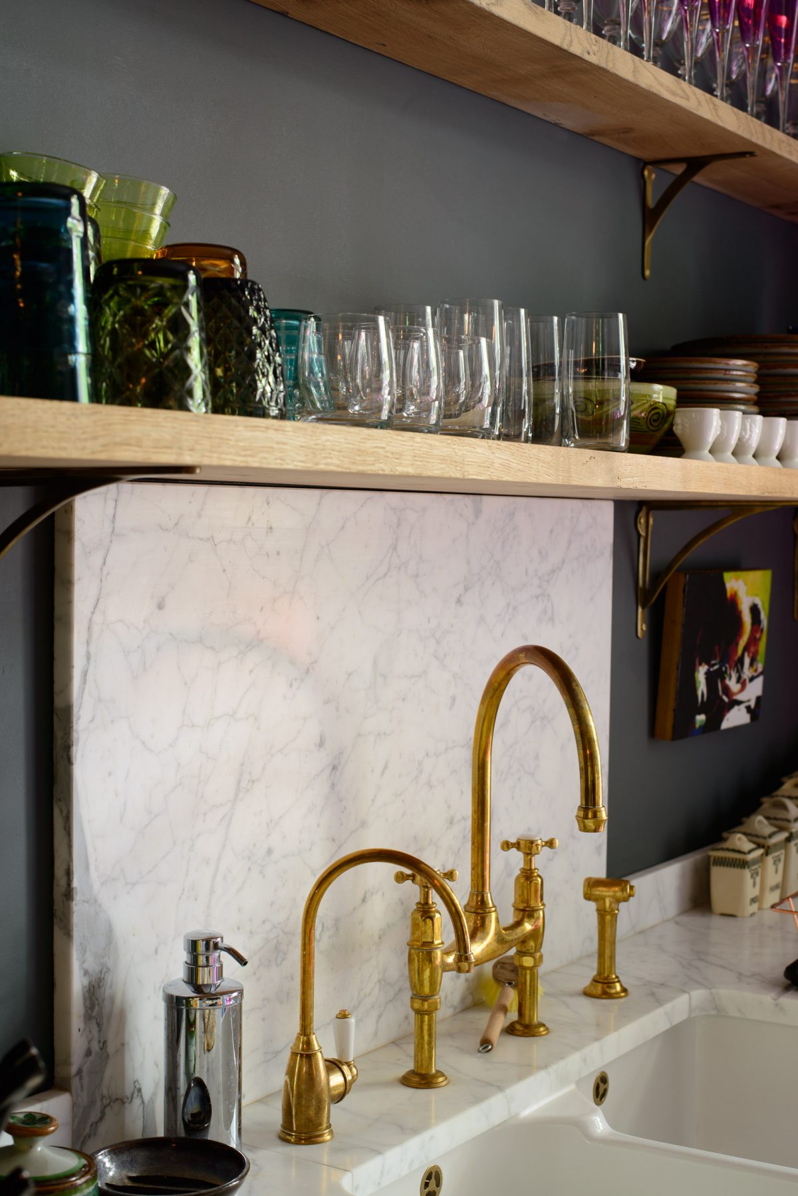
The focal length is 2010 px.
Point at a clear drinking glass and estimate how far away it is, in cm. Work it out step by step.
Pixel: (468, 356)
Edge pixels: (470, 299), (474, 435)
Apparent size = √((474 − 470)² + (435 − 299)²) = 136 px
Actual size ≈ 12.7 cm
Depth = focal length × actual size / apparent size = 2010 × 12.7 / 136 = 187.7 cm
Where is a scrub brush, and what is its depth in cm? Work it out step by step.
Pixel: (499, 999)
Edge pixels: (486, 1052), (506, 958)
Apparent size = √((506 − 486)² + (1052 − 958)²) = 96 px
Actual size ≈ 10.5 cm
Depth = focal length × actual size / apparent size = 2010 × 10.5 / 96 = 219.8 cm
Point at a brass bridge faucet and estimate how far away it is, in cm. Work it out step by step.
Pixel: (527, 878)
Edge pixels: (509, 1029), (544, 648)
Apparent size = √((544 − 509)² + (1029 − 648)²) = 383 px
Actual size ≈ 40.4 cm
Depth = focal length × actual size / apparent size = 2010 × 40.4 / 383 = 212.0 cm
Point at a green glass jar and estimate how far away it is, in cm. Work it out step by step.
Pixel: (149, 336)
Edge pixels: (135, 258), (164, 408)
Apparent size = √((164 − 135)² + (408 − 258)²) = 153 px
Actual size ≈ 11.5 cm
Depth = focal length × actual size / apparent size = 2010 × 11.5 / 153 = 151.1 cm
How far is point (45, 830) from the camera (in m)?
1.775
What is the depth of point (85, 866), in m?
1.779
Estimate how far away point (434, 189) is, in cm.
218.5
